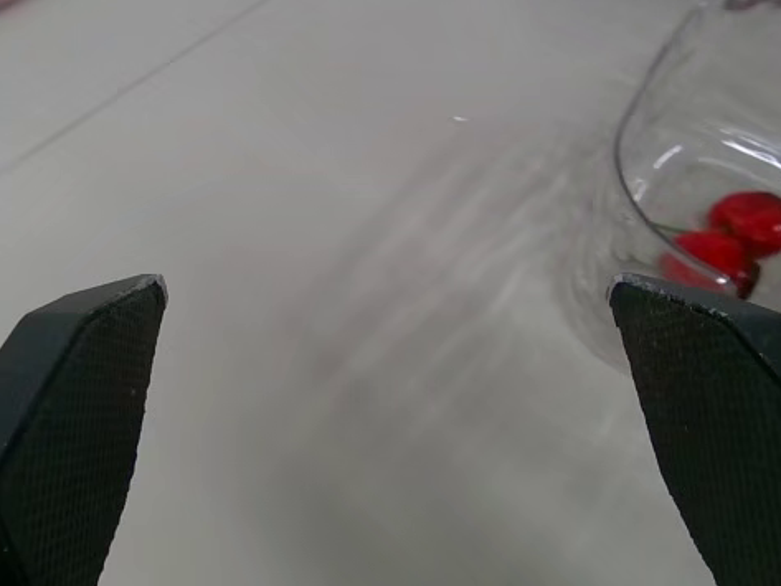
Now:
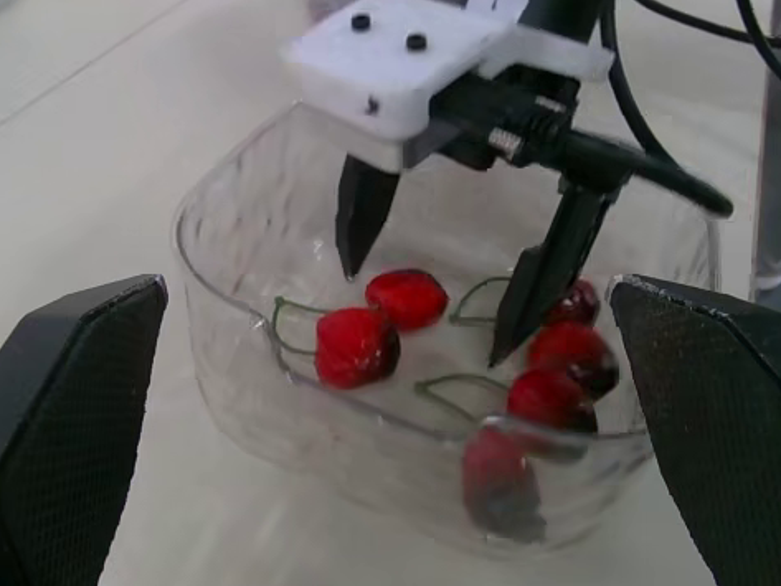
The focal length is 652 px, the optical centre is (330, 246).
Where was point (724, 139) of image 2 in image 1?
out of view
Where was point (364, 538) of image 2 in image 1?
hidden
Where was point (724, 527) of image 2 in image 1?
on the gripper
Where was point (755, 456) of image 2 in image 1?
on the gripper
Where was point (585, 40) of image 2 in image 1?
out of view
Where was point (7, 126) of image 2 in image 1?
out of view
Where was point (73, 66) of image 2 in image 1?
out of view
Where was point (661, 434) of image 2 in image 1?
on the gripper
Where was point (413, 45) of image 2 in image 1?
out of view
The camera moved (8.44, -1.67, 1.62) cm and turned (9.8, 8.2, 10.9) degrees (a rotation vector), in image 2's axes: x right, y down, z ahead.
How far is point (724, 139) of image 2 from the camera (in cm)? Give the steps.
In image 1: out of view, so can't triangulate
Depth: about 36.3 cm
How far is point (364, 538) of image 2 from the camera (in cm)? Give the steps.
In image 1: hidden, so can't triangulate
Depth: about 20.6 cm
